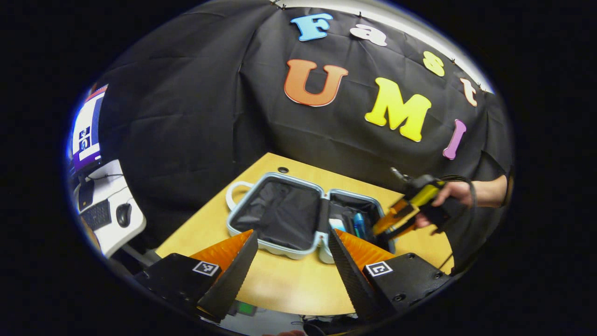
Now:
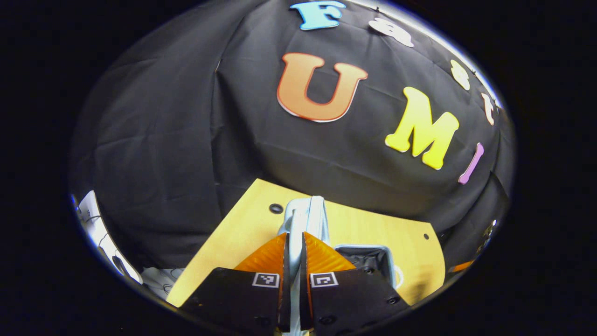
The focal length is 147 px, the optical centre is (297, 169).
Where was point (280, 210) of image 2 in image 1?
[285, 171]
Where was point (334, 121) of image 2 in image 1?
[325, 105]
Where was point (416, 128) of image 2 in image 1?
[389, 107]
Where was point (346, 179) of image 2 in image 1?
[338, 150]
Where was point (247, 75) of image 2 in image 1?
[262, 75]
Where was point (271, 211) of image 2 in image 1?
[278, 171]
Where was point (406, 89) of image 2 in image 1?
[377, 79]
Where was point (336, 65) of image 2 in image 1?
[325, 67]
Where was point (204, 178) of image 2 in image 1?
[225, 154]
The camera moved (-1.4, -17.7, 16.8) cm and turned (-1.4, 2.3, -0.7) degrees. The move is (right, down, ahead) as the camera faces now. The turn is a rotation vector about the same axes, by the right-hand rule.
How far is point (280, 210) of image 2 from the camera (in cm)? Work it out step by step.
Match in image 1: (285, 171)
Lens distortion: too large to triangulate
Estimated depth ~ 51.4 cm
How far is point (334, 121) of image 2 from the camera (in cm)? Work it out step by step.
Match in image 1: (325, 105)
Lens distortion: too large to triangulate
Estimated depth ~ 48.5 cm
